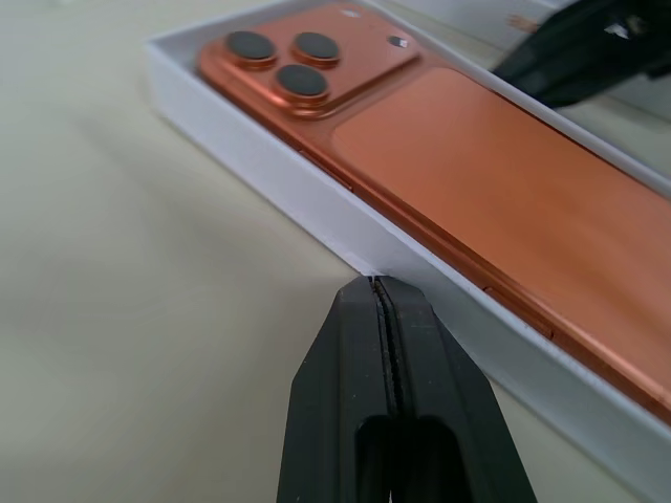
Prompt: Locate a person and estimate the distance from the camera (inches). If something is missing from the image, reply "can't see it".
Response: can't see it

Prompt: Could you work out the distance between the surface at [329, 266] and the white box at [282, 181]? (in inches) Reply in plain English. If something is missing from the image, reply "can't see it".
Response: Best guess: 0.9in.

